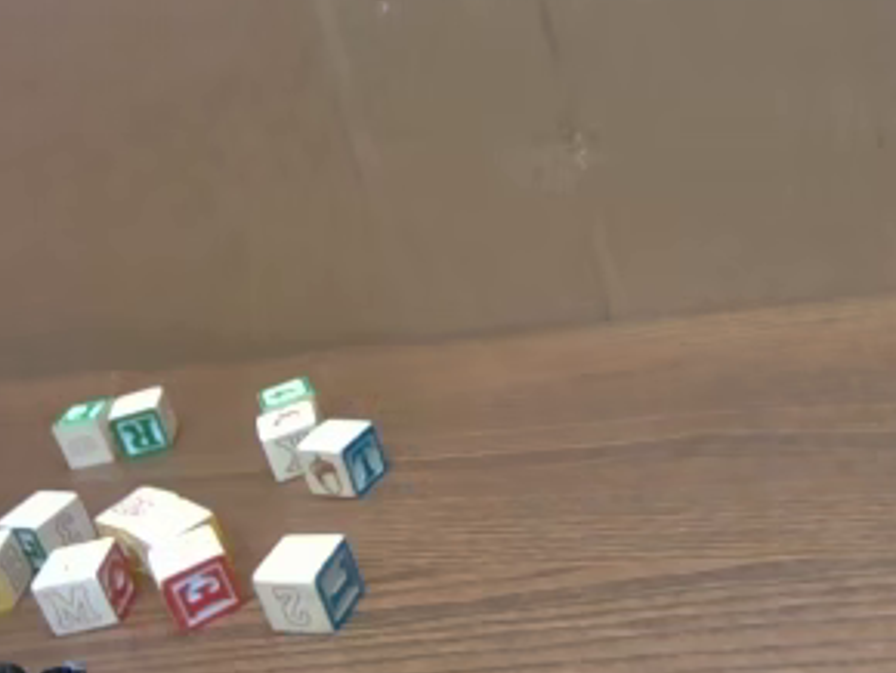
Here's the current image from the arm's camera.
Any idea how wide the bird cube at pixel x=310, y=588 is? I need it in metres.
0.045 metres
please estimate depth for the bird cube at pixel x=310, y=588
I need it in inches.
16.3 inches
